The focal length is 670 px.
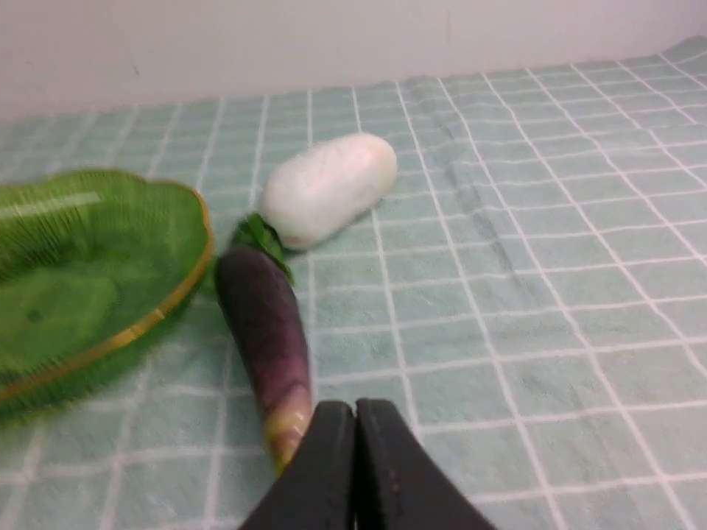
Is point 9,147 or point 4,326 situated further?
point 9,147

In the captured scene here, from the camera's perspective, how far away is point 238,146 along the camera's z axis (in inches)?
24.77

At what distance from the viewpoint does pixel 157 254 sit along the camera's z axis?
1.507 ft

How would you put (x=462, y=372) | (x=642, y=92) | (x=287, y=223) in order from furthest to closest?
1. (x=642, y=92)
2. (x=287, y=223)
3. (x=462, y=372)

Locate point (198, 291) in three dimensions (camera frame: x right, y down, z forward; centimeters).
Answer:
(-10.0, 1.7, 42.8)

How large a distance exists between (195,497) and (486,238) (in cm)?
25.8

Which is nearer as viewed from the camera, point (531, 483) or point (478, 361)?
point (531, 483)

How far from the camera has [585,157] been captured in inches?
21.61

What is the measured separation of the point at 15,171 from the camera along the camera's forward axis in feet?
2.040

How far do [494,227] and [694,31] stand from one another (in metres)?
0.441

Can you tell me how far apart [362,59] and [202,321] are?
434mm

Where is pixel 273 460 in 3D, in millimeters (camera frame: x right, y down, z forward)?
(-34, 82, 279)

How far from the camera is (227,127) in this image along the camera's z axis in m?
0.672

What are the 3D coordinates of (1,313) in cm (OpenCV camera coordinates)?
(-22.9, 3.2, 43.0)

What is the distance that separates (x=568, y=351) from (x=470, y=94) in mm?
404

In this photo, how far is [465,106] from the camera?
2.181 ft

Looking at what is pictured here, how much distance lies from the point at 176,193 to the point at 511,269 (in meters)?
0.232

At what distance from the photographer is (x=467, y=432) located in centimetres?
31.4

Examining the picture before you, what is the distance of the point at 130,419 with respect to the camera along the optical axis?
341 mm

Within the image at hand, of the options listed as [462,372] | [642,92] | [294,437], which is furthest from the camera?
[642,92]

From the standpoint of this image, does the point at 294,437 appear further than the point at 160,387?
No

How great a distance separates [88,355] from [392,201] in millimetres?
265

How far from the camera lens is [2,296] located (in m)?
0.446
